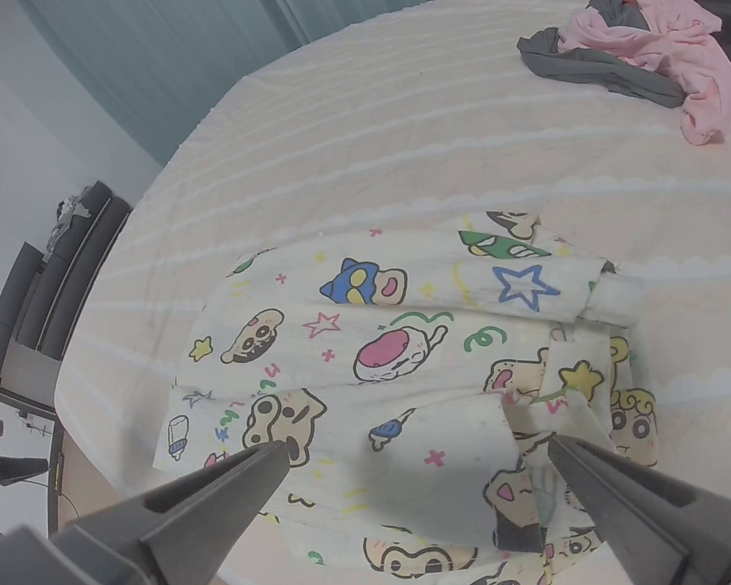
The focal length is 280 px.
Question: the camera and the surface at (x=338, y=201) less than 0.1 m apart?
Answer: Nope.

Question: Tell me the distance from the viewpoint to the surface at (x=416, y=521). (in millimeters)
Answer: 97 mm.

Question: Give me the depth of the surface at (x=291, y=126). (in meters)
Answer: 0.452 m.

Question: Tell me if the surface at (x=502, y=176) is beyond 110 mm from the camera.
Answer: Yep.

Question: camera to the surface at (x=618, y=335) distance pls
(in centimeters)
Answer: 10.8 cm.

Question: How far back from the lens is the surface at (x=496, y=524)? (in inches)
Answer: 3.3 in.

